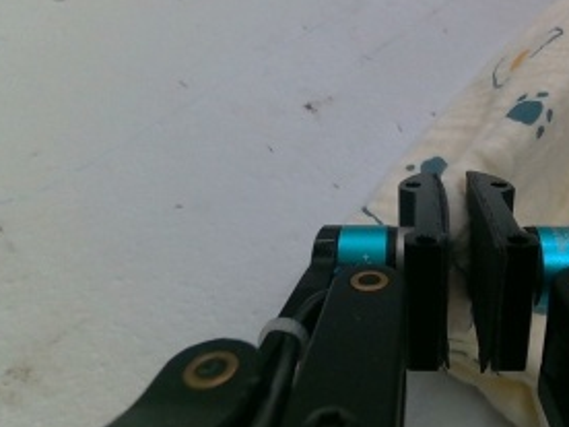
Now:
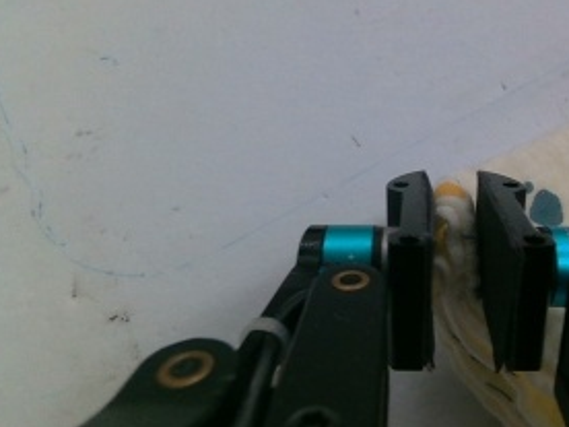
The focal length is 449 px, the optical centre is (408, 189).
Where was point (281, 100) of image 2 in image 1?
[118, 68]
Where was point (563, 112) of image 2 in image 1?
[354, 36]
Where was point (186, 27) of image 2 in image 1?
[27, 32]
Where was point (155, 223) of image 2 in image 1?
[18, 167]
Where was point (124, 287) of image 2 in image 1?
out of view
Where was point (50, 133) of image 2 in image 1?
out of view
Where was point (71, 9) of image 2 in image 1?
out of view
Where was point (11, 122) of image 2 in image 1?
out of view
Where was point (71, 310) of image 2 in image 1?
out of view
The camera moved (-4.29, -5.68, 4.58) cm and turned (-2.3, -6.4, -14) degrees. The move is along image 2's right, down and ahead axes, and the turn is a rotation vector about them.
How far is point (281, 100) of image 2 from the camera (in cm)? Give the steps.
Same point in image 1: (118, 68)
Lens distortion: small
With the camera's turn undone = (118, 68) rotated by (2.3, 6.4, 14) degrees = (218, -2)
Parallax in y = -2 - 100 = -102 px
Pixels from centre = -2 - 189 = -191 px
Depth = (focal length × move down - pixels from centre × move ahead) / parallax = (449 × (-5.68) - (-191) × 4.58) / (-102) = (-2550.32 - (-874.78)) / (-102) = -1675.54 / (-102) = 16.4 cm
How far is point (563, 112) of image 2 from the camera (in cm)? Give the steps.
Same point in image 1: (354, 36)
Lens distortion: small
With the camera's turn undone = (354, 36) rotated by (2.3, 6.4, 14) degrees = (445, 14)
Parallax in x = 445 - 563 = -118 px
Pixels from centre = 445 - 408 = 37 px
Depth = (focal length × move right - pixels from centre × move ahead) / parallax = (449 × (-4.29) - 37 × 4.58) / (-118) = (-1926.21 - 169.46) / (-118) = -2095.67 / (-118) = 17.8 cm
